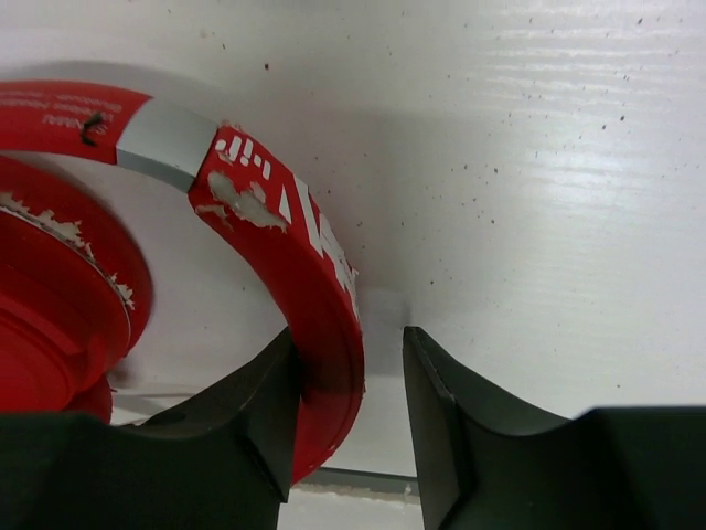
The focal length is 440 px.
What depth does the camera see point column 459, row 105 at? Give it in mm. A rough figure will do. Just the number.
107
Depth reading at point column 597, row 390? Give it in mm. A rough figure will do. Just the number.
166
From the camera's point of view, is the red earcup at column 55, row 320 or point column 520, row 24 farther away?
red earcup at column 55, row 320
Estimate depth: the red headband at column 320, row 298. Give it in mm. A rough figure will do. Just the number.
104
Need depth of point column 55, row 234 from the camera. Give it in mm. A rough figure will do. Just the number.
119
